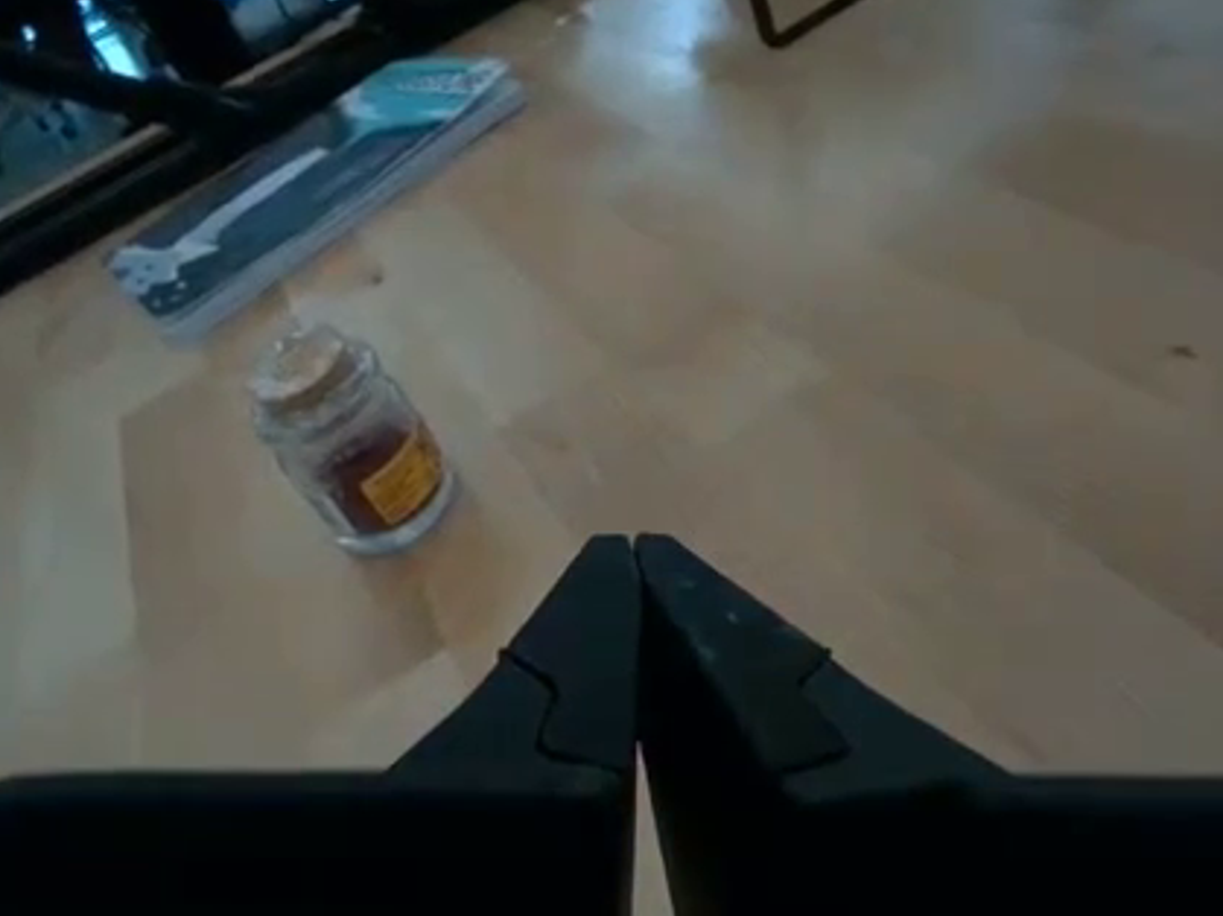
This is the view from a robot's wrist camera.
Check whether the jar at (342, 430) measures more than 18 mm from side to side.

yes

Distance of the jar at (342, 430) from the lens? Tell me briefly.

Estimated at 255 mm.

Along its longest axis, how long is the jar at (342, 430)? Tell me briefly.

It comes to about 68 mm.

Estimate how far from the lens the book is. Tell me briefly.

474 mm, roughly.

